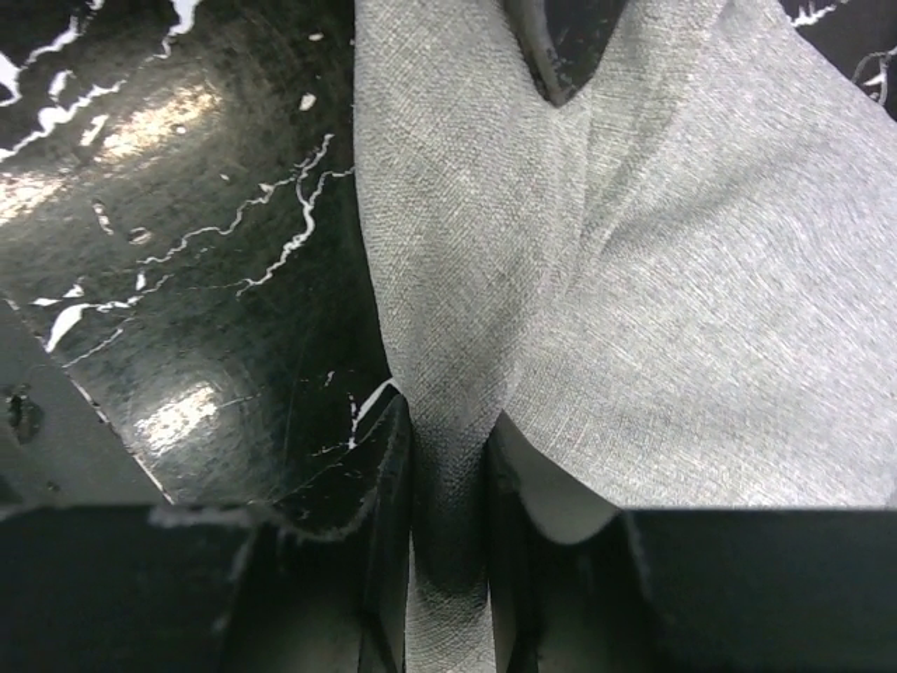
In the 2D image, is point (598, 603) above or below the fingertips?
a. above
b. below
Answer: b. below
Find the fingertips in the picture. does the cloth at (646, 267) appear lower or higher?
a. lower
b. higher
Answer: b. higher
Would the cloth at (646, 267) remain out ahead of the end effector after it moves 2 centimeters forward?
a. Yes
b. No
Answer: a. Yes
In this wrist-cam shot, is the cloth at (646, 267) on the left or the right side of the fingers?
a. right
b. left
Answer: a. right
